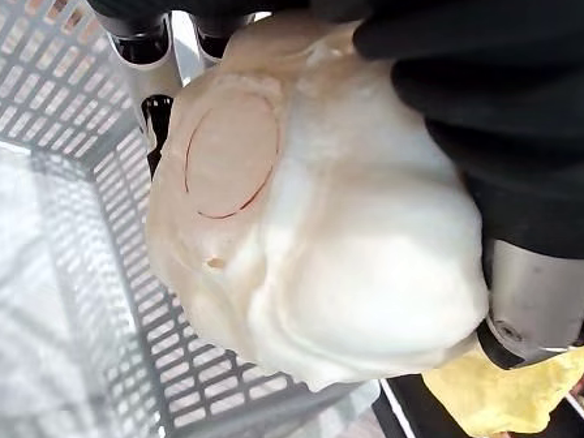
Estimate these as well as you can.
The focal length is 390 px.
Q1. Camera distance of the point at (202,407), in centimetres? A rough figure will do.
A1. 33 centimetres

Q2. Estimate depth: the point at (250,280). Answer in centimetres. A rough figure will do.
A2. 8 centimetres

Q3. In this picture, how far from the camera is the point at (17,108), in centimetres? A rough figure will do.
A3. 33 centimetres

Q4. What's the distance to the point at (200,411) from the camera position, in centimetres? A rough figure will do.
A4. 33 centimetres

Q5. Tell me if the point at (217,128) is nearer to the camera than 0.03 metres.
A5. No

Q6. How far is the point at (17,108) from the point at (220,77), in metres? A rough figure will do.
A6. 0.34 metres

